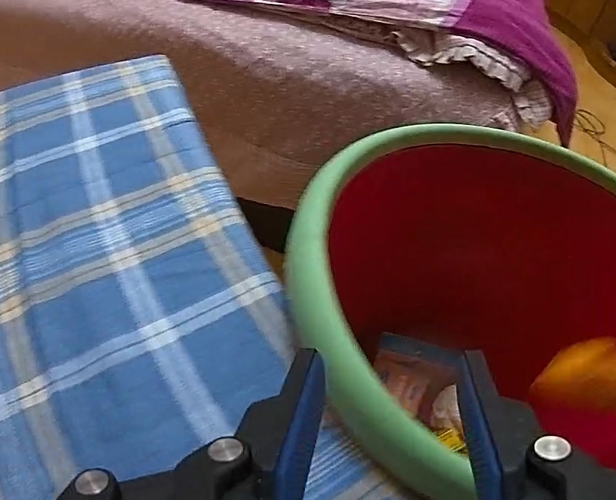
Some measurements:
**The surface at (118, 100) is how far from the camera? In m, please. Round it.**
0.31 meters.

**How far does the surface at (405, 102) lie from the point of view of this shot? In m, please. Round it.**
0.57 meters.

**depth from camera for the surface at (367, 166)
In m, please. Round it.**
0.25 meters.

